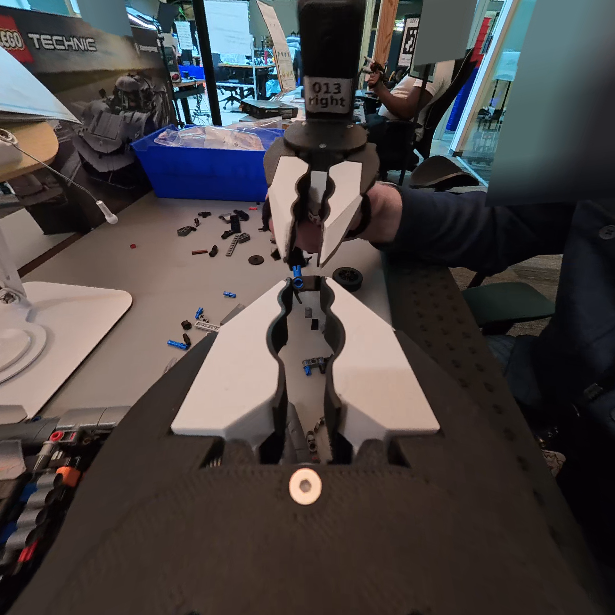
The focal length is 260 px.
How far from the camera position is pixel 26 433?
166mm

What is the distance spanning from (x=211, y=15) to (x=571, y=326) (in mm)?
6094

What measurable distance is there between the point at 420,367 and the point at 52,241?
575 mm

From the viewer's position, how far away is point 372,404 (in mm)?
69

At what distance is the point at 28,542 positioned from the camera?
0.12 meters

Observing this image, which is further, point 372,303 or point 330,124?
point 372,303

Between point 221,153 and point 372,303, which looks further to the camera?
point 221,153

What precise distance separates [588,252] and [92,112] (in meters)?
0.72

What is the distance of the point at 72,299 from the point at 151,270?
95 mm

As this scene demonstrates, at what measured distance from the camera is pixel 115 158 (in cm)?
47.8

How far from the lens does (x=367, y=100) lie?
2309mm

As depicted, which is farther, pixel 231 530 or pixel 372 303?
pixel 372 303

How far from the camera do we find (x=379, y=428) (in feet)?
0.21

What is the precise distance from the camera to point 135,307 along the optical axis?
323mm

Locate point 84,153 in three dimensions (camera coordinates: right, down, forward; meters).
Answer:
(-0.363, -0.250, 0.420)

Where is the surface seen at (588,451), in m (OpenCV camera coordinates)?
(0.302, 0.155, 0.278)

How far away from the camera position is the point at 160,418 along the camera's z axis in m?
0.07
